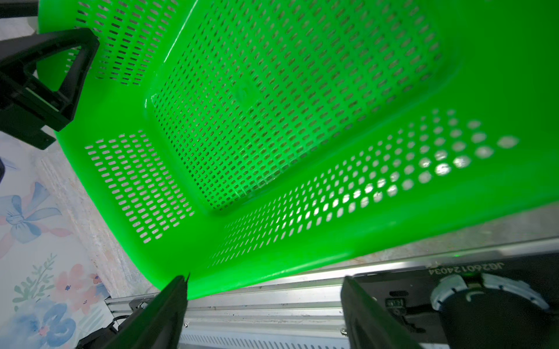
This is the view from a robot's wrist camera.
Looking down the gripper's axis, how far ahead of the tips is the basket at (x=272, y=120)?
15 centimetres in the pointing direction.

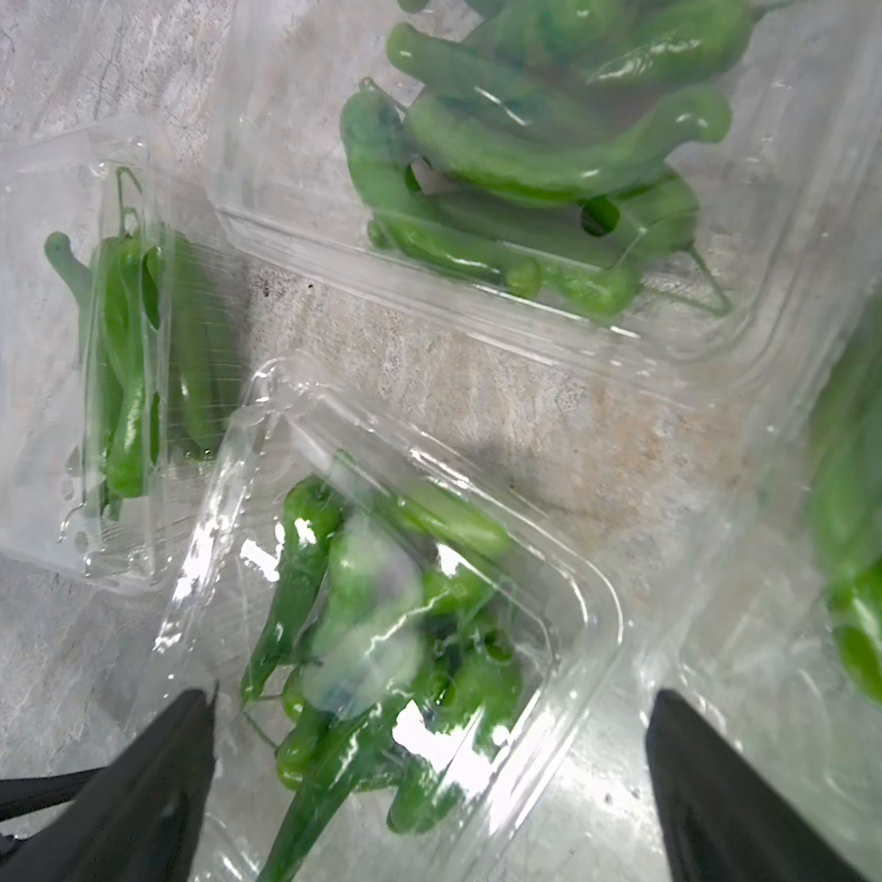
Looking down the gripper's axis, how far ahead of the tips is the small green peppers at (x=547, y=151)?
10 centimetres in the pointing direction.

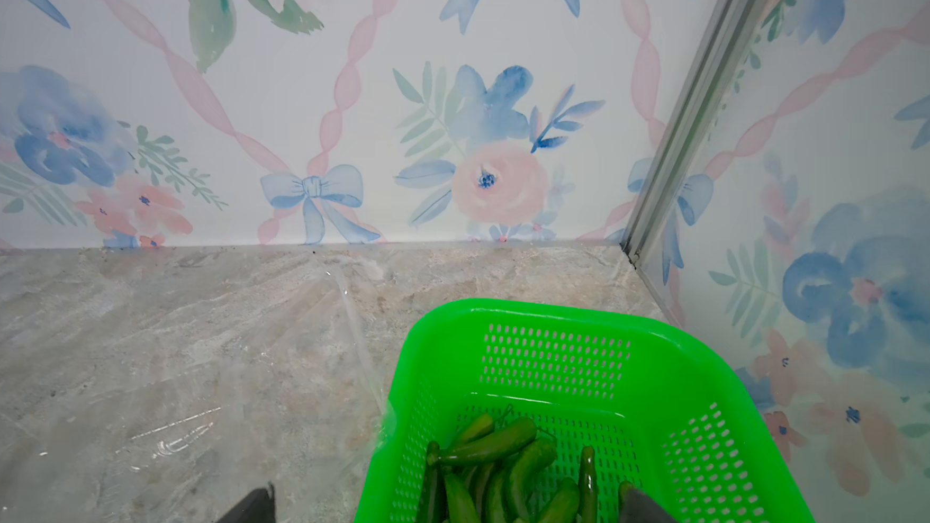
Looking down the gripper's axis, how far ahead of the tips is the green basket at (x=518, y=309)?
23 centimetres in the pointing direction.

